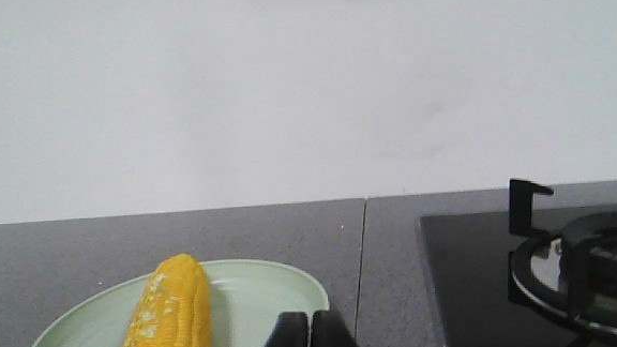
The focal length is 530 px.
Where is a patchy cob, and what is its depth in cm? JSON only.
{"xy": [166, 332], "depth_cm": 30.8}
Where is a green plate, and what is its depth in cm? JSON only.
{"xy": [258, 300], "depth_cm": 38.1}
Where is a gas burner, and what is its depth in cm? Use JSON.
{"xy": [600, 268], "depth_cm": 34.9}
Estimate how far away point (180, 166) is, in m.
0.683
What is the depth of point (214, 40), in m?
0.627
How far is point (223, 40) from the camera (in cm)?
62.6
